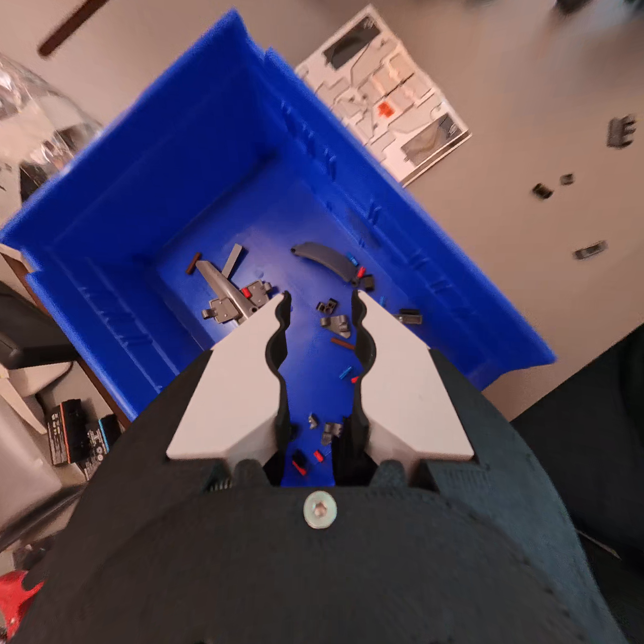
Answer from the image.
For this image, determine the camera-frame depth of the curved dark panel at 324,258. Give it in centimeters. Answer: around 23.8 centimeters
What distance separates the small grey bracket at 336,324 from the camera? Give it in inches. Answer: around 9.9 inches
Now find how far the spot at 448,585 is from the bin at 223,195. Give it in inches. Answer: around 12.0 inches
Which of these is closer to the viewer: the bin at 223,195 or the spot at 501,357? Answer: the spot at 501,357
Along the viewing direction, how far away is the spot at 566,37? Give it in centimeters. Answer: around 24.3 centimeters
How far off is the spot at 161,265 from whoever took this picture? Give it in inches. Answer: around 10.7 inches
